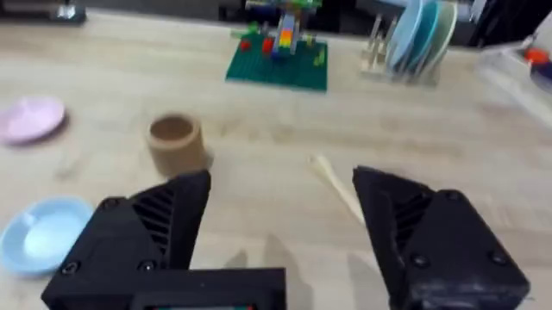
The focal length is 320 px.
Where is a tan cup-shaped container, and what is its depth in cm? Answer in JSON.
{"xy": [166, 146], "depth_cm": 31.6}
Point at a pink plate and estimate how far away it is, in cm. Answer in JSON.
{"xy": [29, 120], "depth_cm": 39.7}
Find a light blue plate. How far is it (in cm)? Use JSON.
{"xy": [40, 233], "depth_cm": 29.8}
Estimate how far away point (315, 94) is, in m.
0.49
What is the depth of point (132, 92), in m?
0.46
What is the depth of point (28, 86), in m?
0.45
